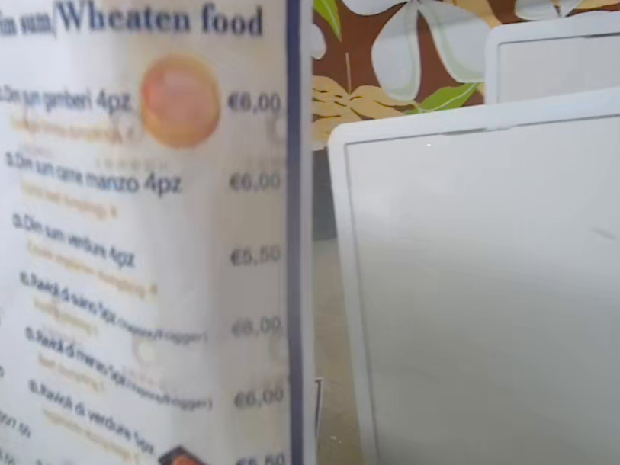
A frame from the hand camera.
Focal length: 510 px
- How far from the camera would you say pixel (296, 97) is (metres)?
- roughly 0.081 metres
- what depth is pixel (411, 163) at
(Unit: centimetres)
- roughly 28.0 centimetres
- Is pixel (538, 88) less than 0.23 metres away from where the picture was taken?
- no
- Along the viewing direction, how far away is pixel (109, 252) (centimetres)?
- roughly 8.4 centimetres
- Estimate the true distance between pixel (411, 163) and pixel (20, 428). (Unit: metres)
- roughly 0.219 metres
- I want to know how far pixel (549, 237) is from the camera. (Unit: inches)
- roughly 9.9 inches
